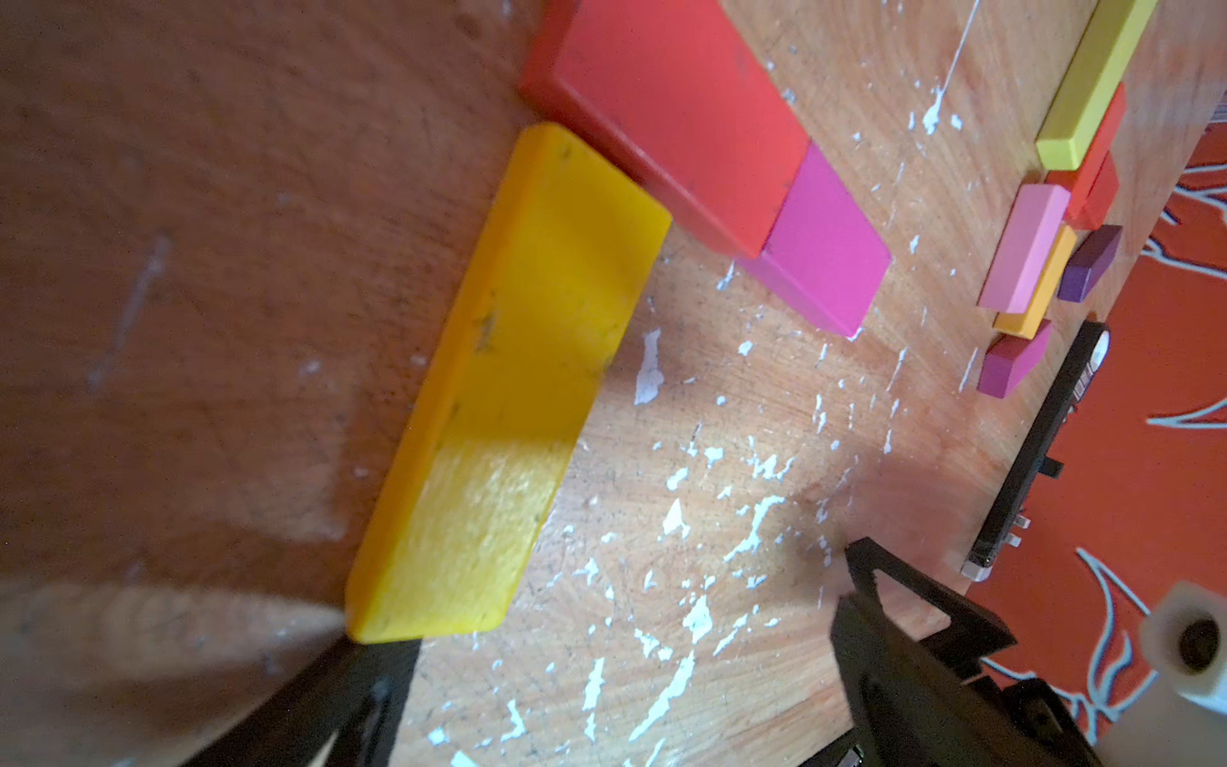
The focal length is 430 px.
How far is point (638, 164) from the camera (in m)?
0.079
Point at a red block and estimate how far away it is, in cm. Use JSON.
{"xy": [670, 119], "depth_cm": 7.8}
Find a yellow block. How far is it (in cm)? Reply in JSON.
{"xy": [510, 393], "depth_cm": 7.8}
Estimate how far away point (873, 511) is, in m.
0.245
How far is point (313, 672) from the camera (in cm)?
7.1
